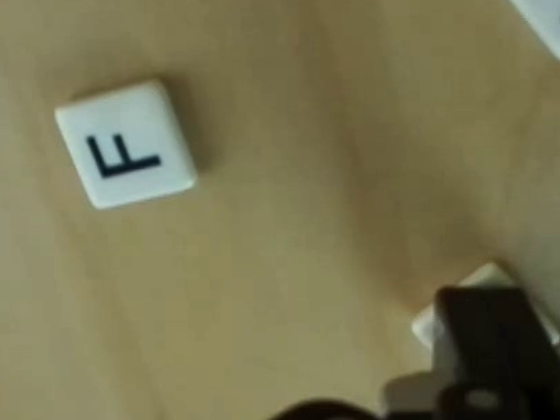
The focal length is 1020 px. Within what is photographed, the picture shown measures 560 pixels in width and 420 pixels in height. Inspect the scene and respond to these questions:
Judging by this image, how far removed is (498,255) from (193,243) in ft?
0.169

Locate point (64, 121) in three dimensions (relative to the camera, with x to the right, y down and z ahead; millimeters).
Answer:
(-35, -14, 165)

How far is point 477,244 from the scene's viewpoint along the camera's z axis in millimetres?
167

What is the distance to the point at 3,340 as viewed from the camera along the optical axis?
0.191m

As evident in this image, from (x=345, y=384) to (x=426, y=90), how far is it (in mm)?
57

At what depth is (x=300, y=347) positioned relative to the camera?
7.11 inches

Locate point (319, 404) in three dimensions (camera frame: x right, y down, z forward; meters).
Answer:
(0.005, 0.023, 0.122)

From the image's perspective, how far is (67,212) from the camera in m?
0.177

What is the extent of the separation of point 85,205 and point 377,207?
50 millimetres

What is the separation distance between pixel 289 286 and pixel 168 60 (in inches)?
1.73

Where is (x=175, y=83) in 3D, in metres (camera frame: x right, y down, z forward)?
(-0.017, -0.020, 0.163)

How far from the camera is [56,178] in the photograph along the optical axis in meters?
0.174

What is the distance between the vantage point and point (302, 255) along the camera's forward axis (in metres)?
0.173

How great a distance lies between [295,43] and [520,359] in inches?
2.30

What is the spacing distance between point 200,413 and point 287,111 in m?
0.063

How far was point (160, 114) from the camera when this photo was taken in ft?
0.531

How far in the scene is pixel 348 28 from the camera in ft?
0.508

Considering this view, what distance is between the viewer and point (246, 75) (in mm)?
161
